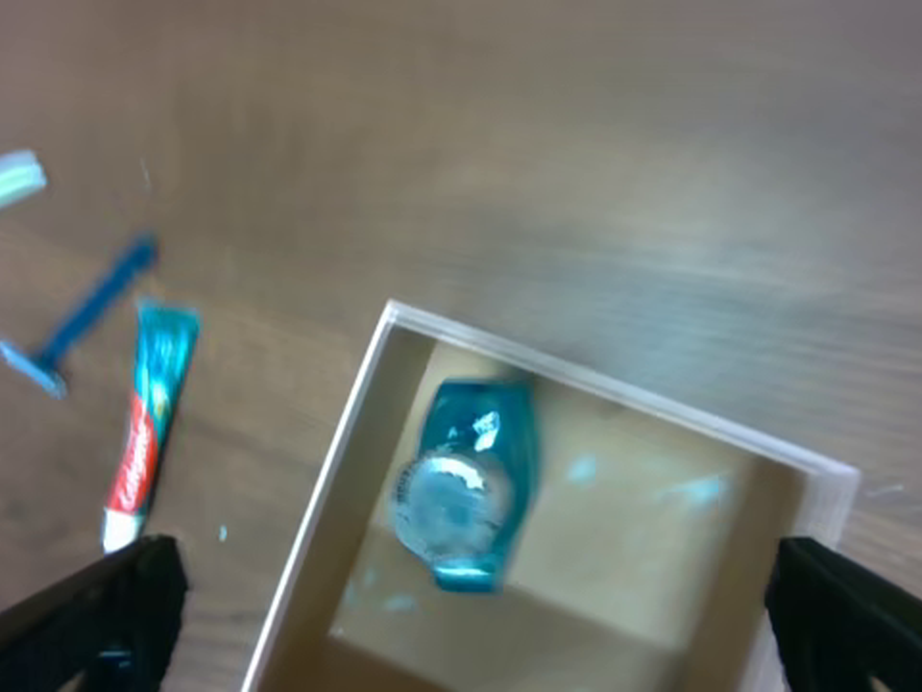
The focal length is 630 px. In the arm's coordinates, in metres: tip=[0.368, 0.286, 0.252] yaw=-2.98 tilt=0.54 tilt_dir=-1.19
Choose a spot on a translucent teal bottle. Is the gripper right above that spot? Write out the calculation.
Translucent teal bottle: at (465, 487)
Where the gripper would land: (505, 496)
Gap right in the image ≈ -0.011 m
Gap up in the image ≈ 0.003 m
Image right, in the arm's axes = (cos(yaw), sin(yaw)) = (cos(-2.98), sin(-2.98)) = (-0.987, -0.161)
Image up, in the arm's axes = (-sin(yaw), cos(yaw)) = (0.161, -0.987)
Move = gap right × image right + gap up × image up = -0.011 × (-0.987, -0.161) + 0.003 × (0.161, -0.987) = (0.011, -0.001) m
Target = tip + move = (0.368, 0.286) + (0.011, -0.001) = (0.379, 0.285) m
Distance to move = √(0.011² + (-0.001)²) = 0.011 m
Lined up (within 0.02 m)? 0.011 < 0.02, so yes
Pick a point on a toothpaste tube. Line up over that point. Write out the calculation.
Toothpaste tube: at (168, 323)
Where the gripper would land: (505, 496)
Gap right in the image ≈ -0.214 m
Gap up in the image ≈ 0.073 m
Image right, in the arm's axes = (cos(yaw), sin(yaw)) = (cos(-2.98), sin(-2.98)) = (-0.987, -0.161)
Image up, in the arm's axes = (-sin(yaw), cos(yaw)) = (0.161, -0.987)
Move = gap right × image right + gap up × image up = -0.214 × (-0.987, -0.161) + 0.073 × (0.161, -0.987) = (0.223, -0.038) m
Target = tip + move = (0.368, 0.286) + (0.223, -0.038) = (0.591, 0.248) m
Distance to move = √(0.223² + (-0.038)²) = 0.226 m
Lined up before moving (within 0.02 m)? 0.226 ≥ 0.02, so no
